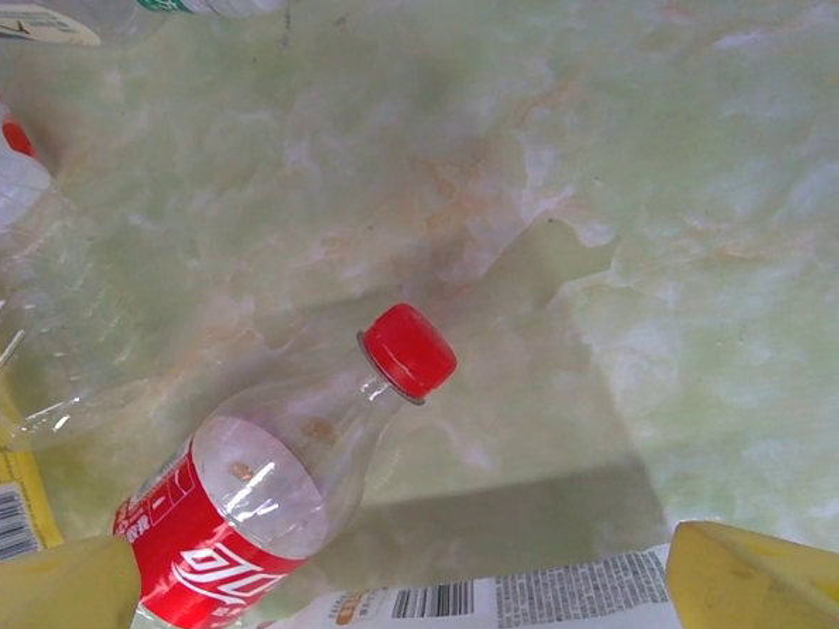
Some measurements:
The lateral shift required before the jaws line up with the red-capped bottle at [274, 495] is 1.6 inches left.
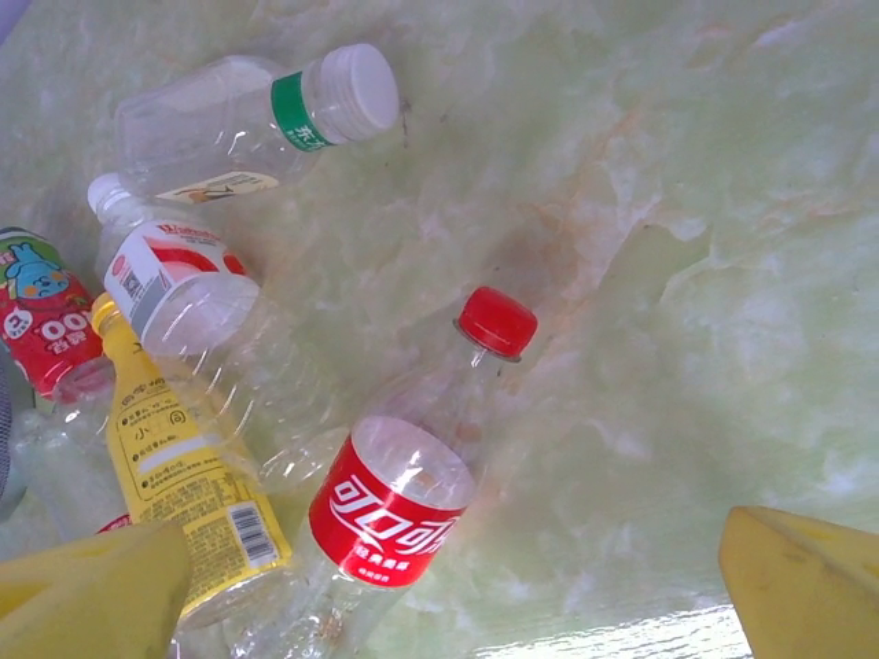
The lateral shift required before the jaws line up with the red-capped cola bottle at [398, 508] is 0.8 inches left.
